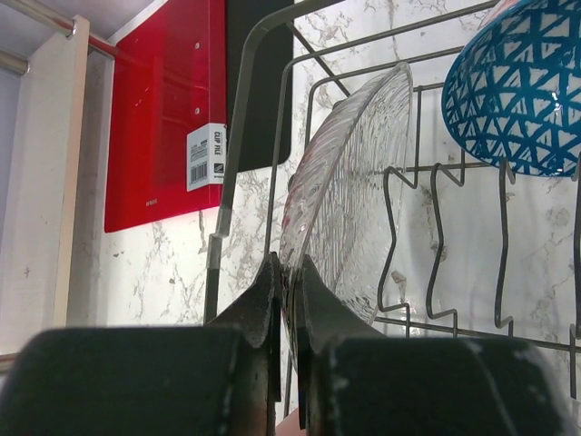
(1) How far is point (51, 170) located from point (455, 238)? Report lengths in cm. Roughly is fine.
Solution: 52 cm
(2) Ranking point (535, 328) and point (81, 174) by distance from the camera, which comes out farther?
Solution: point (81, 174)
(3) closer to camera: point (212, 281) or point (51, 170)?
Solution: point (212, 281)
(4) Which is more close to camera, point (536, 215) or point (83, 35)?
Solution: point (536, 215)
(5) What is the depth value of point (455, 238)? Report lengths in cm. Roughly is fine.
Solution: 25 cm
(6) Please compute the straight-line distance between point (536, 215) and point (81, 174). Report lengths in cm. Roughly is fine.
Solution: 62 cm
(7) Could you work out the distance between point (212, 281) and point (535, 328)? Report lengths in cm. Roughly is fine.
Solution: 20 cm
